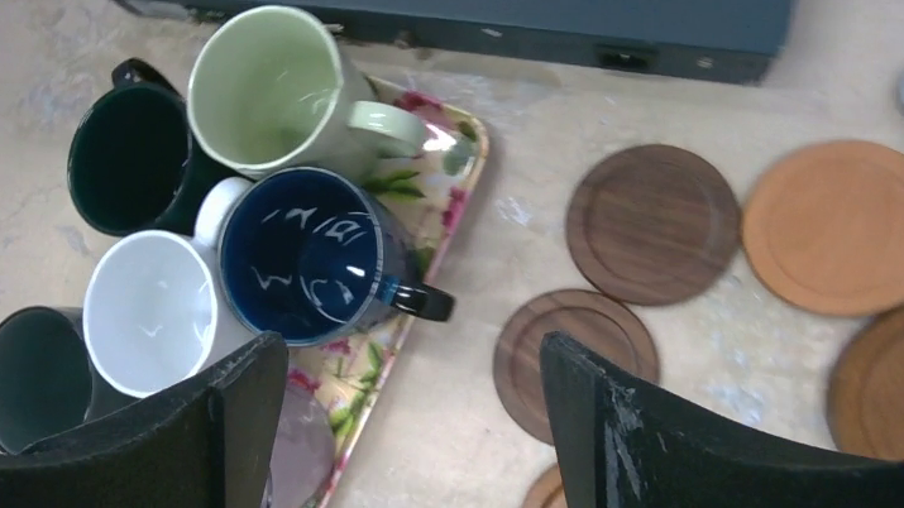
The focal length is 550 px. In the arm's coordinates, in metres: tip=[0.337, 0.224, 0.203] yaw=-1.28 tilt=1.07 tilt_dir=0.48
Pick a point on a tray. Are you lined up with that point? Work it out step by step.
Tray: at (421, 186)
Spot straight below the gripper: (515, 352)
Error right in the image ≈ -0.056 m
Error up in the image ≈ 0.102 m
Image right, in the arm's axes = (cos(yaw), sin(yaw)) = (cos(-1.28), sin(-1.28)) = (0.287, -0.958)
Image up, in the arm's axes = (-sin(yaw), cos(yaw)) = (0.958, 0.287)
Move = error right * image right + error up * image up = -0.056 * (0.287, -0.958) + 0.102 * (0.958, 0.287) = (0.082, 0.083) m
Goal = tip + move = (0.337, 0.224) + (0.082, 0.083) = (0.419, 0.307) m
Length of the move = sqrt(0.082^2 + 0.083^2) = 0.117 m
Lined up (within 0.02 m)? 0.117 >= 0.02, so no
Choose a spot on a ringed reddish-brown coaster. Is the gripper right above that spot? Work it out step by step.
Ringed reddish-brown coaster: at (845, 206)
Spot straight below the gripper: (515, 352)
Error right in the image ≈ 0.168 m
Error up in the image ≈ 0.072 m
Image right, in the arm's axes = (cos(yaw), sin(yaw)) = (cos(-1.28), sin(-1.28)) = (0.287, -0.958)
Image up, in the arm's axes = (-sin(yaw), cos(yaw)) = (0.958, 0.287)
Move = error right * image right + error up * image up = 0.168 * (0.287, -0.958) + 0.072 * (0.958, 0.287) = (0.117, -0.140) m
Goal = tip + move = (0.337, 0.224) + (0.117, -0.140) = (0.454, 0.084) m
Length of the move = sqrt(0.117^2 + (-0.140)^2) = 0.182 m
Lined up (within 0.02 m)? 0.182 >= 0.02, so no
